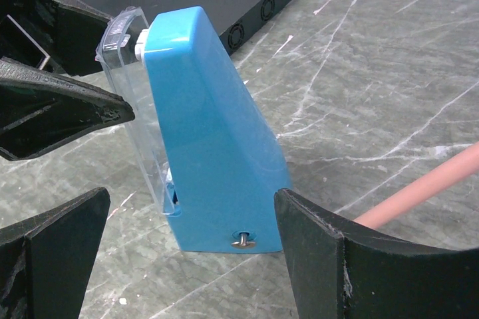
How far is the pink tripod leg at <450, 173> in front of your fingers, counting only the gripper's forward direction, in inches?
0.9
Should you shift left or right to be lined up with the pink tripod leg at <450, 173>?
right
